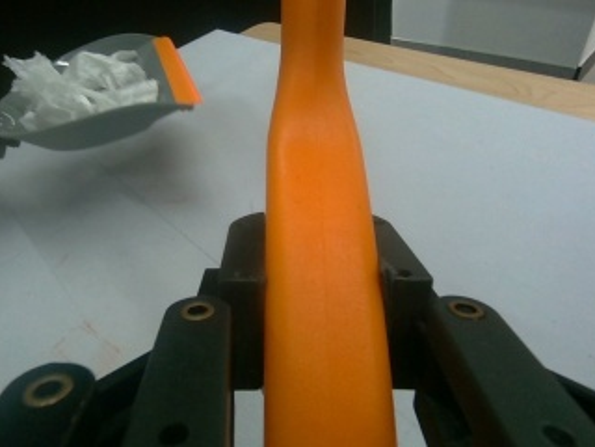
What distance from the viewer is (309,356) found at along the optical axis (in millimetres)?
72

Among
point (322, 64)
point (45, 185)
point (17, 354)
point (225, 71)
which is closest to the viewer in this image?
point (322, 64)

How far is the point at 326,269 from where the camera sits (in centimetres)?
8.0

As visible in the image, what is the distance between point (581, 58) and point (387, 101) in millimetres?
1484

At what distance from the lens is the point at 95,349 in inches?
9.80

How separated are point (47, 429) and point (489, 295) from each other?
0.245 metres

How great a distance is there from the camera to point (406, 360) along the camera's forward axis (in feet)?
0.263

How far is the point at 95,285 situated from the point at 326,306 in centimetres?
26.2

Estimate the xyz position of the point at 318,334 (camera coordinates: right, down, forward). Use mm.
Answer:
(4, 20, 74)

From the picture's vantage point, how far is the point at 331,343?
2.87 inches

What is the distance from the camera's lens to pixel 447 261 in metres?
0.266

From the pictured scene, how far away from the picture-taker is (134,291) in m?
0.279

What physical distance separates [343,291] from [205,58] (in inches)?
21.73

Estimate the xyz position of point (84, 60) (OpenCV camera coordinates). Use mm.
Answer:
(-171, -131, 312)

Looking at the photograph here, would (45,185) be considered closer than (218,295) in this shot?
No

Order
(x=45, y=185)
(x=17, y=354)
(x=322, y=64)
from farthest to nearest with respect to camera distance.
1. (x=45, y=185)
2. (x=17, y=354)
3. (x=322, y=64)

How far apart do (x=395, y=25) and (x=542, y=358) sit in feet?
6.012

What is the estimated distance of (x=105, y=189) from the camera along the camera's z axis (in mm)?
369

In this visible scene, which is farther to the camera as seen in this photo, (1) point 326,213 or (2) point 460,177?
(2) point 460,177

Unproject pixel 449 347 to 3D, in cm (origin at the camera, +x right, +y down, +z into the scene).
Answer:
(2.4, 1.9, 6.5)

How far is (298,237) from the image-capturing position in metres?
0.084

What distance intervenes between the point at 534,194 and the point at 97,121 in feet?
1.027

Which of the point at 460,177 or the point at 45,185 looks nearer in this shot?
the point at 460,177
